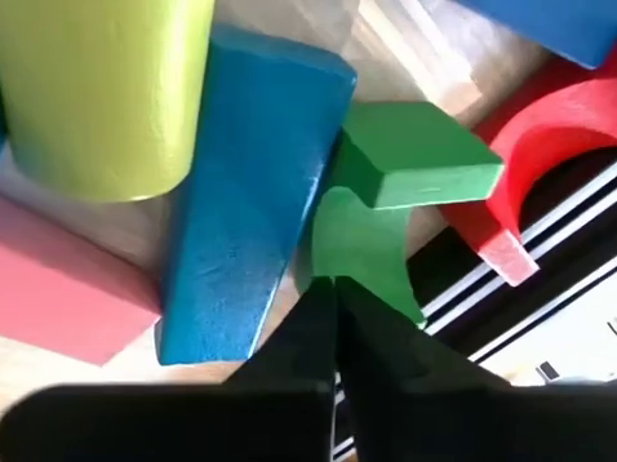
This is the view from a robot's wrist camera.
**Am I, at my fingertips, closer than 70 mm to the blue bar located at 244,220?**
yes

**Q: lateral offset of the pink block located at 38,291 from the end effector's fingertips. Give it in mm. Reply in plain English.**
Around 64 mm left.

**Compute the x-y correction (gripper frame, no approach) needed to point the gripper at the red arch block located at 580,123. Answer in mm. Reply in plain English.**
The gripper should go 63 mm right and 45 mm up.

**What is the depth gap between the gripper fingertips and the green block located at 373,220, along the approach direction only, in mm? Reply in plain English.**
Close to 8 mm.

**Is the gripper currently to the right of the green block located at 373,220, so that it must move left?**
no

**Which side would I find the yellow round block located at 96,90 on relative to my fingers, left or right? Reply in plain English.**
The answer is left.

